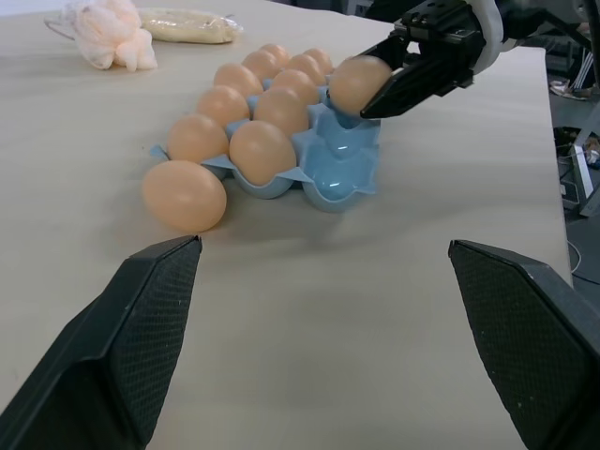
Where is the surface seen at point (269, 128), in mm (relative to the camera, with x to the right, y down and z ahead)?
(-17, -57, 215)

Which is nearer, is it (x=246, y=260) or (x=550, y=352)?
(x=550, y=352)

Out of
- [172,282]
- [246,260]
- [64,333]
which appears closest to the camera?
[64,333]

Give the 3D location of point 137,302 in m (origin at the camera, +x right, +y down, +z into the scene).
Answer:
(-0.028, 0.013, 0.065)

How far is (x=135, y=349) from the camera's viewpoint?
64 mm

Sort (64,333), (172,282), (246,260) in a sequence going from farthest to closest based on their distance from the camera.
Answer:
(246,260), (172,282), (64,333)

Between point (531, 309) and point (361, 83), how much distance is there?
8.48 inches

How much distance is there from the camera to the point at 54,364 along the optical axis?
56 mm

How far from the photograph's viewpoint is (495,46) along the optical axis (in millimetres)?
237

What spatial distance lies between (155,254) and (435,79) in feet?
0.748

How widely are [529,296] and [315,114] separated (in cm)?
22.0

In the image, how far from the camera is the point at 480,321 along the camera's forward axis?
87 millimetres

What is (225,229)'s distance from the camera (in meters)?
0.216

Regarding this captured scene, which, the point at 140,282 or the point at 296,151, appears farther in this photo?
the point at 296,151

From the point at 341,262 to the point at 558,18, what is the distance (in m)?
0.214

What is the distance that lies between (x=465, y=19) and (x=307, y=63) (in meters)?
0.135

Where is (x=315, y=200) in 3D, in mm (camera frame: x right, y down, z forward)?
(10, -16, 223)

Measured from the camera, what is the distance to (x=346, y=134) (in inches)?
10.72

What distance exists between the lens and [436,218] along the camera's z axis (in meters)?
0.241

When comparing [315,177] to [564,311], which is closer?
[564,311]

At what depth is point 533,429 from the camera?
6.8cm

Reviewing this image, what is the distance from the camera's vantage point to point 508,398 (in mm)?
75

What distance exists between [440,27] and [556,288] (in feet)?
0.768
